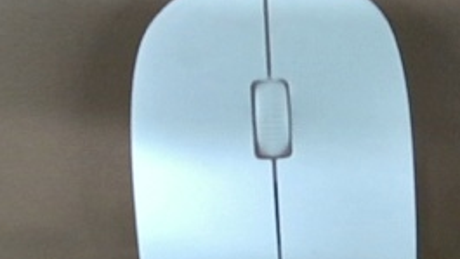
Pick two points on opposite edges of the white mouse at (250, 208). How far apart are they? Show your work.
True size: about 5.9 cm
Endpoints: (133, 215), (416, 200)
Apparent size = sqrt((416 - 133)^2 + (215 - 200)^2) = 283 px
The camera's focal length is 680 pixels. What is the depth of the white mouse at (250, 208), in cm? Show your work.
Depth = focal length * true size / apparent size = 680 * 5.9 / 283 = 14.2 cm
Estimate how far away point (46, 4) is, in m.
0.146
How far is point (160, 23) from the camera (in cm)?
13.7
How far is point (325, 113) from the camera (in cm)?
13.8
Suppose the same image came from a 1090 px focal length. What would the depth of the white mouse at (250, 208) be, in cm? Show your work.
Depth = focal length * true size / apparent size = 1090 * 5.9 / 283 = 22.7 cm
